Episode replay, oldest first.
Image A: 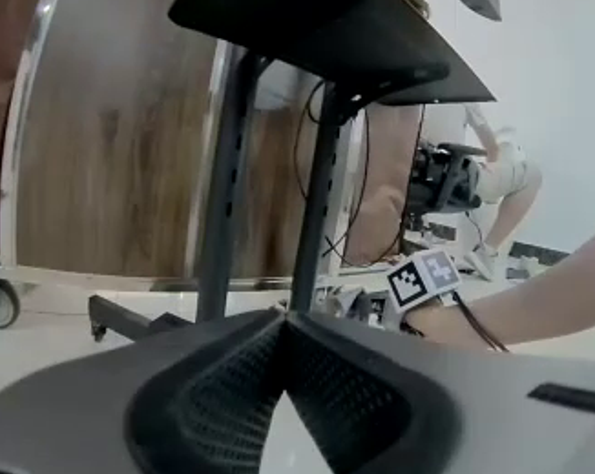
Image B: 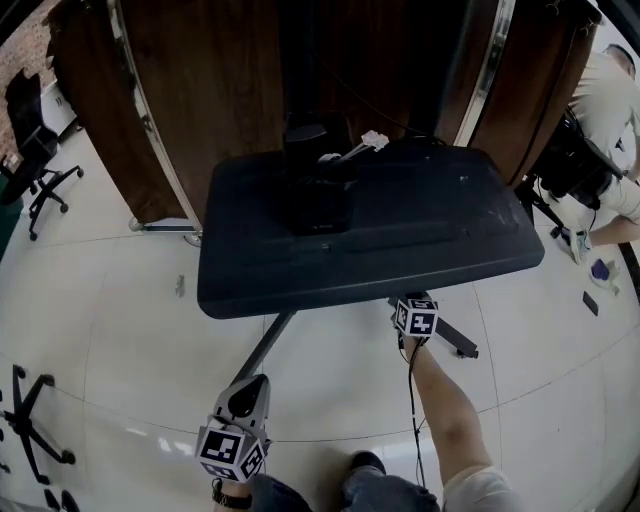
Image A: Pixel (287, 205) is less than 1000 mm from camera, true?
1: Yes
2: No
1
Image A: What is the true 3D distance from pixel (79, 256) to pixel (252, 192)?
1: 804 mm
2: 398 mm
2
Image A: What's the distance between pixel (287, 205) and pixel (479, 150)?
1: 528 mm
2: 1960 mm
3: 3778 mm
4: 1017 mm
4
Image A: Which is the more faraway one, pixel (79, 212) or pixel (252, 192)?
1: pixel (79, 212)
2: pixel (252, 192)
2
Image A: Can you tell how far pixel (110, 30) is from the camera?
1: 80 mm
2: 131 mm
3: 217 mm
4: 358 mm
4
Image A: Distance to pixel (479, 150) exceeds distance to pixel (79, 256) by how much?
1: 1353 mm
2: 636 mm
2
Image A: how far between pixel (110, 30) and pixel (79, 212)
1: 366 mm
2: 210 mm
1
